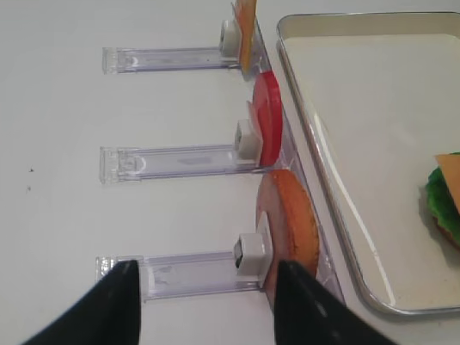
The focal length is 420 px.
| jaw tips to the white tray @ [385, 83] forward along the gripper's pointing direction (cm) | 37.7 |
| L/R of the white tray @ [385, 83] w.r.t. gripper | right |
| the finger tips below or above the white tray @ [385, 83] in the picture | below |
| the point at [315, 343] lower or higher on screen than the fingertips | lower |
